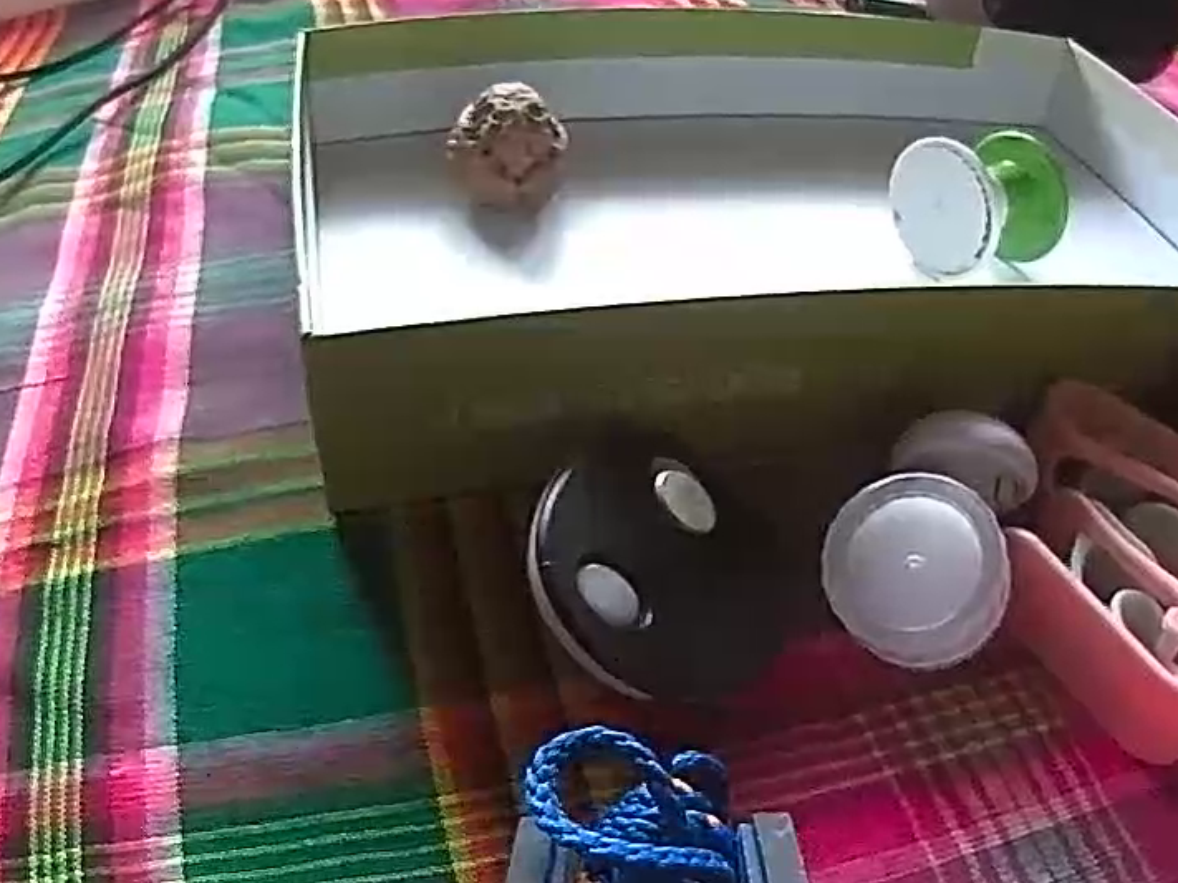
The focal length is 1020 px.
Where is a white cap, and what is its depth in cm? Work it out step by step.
Location: (913, 569)
Edges: (916, 471), (916, 670)
Size in the image = 670 − 471 = 199 px
True size ≈ 2.9 cm
Depth = focal length × true size / size in the image = 1020 × 2.9 / 199 = 14.9 cm
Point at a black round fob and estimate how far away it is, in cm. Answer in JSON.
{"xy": [637, 565], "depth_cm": 13.8}
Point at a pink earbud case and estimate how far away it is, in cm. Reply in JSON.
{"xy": [1134, 623], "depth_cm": 15.3}
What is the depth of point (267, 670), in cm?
14.5
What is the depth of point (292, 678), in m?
0.145
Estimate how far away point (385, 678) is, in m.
0.147
